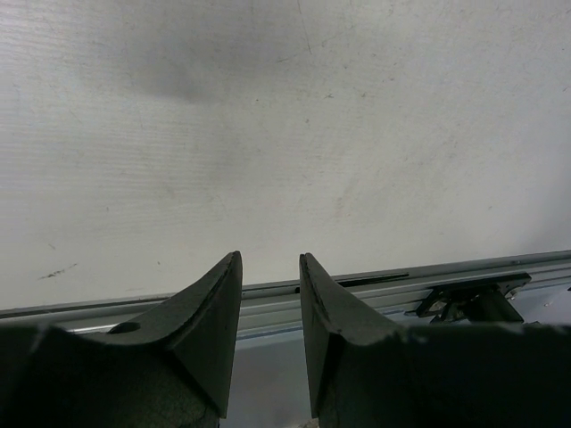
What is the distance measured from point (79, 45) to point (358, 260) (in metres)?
0.295

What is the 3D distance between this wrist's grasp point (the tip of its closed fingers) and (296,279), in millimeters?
211

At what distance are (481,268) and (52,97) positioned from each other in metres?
0.519

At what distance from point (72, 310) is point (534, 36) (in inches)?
15.64

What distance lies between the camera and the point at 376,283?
0.414 metres

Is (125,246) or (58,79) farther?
(125,246)

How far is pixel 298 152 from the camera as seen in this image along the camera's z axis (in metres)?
0.242

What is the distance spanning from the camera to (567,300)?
27.04 inches

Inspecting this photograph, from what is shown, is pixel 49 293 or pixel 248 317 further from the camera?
pixel 248 317

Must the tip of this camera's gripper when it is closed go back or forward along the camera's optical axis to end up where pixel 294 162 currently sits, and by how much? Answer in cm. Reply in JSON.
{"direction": "forward", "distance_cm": 9.7}

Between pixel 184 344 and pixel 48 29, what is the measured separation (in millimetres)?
161

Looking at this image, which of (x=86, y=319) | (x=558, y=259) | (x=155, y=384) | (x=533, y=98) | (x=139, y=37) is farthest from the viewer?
(x=558, y=259)

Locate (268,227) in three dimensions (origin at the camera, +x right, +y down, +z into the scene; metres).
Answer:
(-0.013, 0.008, 0.286)

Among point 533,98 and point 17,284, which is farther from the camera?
point 533,98

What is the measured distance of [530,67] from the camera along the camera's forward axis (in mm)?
250

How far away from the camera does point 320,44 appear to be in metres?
0.193

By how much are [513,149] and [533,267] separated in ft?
1.047

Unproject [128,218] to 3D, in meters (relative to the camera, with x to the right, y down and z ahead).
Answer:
(-0.105, 0.001, 0.236)

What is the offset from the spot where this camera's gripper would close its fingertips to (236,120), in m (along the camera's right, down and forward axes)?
(-0.023, -0.075, 0.061)

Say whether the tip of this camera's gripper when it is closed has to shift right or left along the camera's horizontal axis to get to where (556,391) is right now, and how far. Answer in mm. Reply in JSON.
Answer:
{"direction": "right", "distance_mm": 28}

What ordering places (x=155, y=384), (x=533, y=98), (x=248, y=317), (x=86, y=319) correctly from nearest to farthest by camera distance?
1. (x=155, y=384)
2. (x=533, y=98)
3. (x=86, y=319)
4. (x=248, y=317)

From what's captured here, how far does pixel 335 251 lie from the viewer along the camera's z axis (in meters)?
0.339

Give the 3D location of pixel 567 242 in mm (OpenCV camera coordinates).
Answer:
(417, 35, 508)

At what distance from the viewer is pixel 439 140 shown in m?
0.275

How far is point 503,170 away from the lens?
33.0 centimetres

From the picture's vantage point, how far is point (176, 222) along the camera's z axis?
25.2 centimetres

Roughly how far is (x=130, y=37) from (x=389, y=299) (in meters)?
0.408
